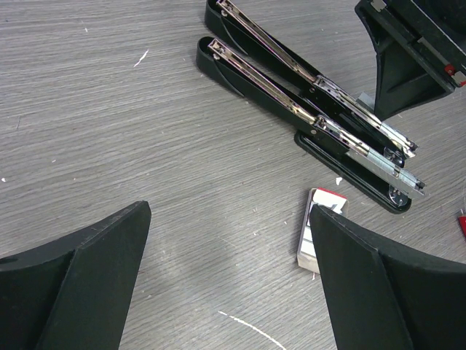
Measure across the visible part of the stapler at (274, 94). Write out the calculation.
Actual span ~ 24.0 cm
Opposite edges: (201, 70), (410, 139)
Span in pixels = sqrt((410 - 201)**2 + (139 - 70)**2) = 220 px
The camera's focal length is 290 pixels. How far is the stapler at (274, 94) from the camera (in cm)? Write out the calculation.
Depth = focal length * actual span / span in pixels = 290 * 24.0 / 220 = 31.6 cm
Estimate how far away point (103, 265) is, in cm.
9.7
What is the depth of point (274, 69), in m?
0.311
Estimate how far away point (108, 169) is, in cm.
24.2
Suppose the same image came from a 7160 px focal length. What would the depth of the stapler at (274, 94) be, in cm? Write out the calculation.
Depth = focal length * actual span / span in pixels = 7160 * 24.0 / 220 = 781.1 cm
